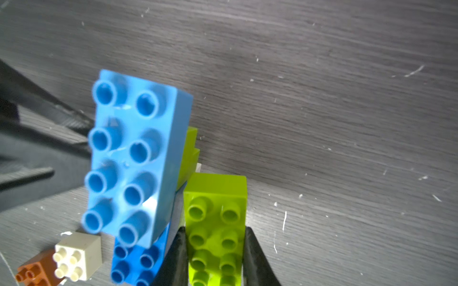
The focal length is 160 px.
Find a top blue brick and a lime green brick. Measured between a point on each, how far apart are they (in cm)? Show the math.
Top blue brick: pixel (136, 138), depth ≈ 6.3 cm
Lime green brick: pixel (209, 231), depth ≈ 7.7 cm
Difference in the image plane ≈ 5.0 cm
Depth difference = 7.7 − 6.3 = 1.4 cm
Distance = √(difference in the image plane² + depth difference²) = √(5.0² + 1.4²) = 5.2 cm
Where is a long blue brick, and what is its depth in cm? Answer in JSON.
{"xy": [137, 262], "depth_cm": 8.9}
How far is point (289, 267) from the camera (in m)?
0.14
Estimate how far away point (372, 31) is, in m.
0.11
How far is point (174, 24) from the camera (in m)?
0.13
